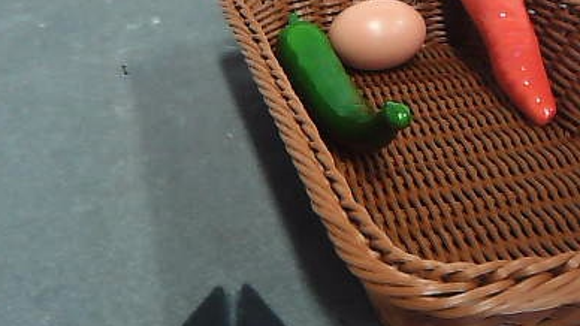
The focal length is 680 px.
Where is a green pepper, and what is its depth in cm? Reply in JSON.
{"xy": [331, 87], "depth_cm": 36.0}
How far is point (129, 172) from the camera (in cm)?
37.1
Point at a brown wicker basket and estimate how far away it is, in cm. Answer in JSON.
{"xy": [522, 231], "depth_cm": 30.1}
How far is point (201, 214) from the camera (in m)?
0.34
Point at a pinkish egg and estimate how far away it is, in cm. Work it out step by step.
Pixel: (377, 35)
Opposite edges: (328, 34), (426, 34)
Span in the image = 426 - 328 = 98 px
True span: about 6.0 cm
Depth = focal length * true span / span in the image = 680 * 6.0 / 98 = 41.6 cm
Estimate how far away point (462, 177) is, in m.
0.34
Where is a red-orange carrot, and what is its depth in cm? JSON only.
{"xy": [500, 12], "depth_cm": 38.8}
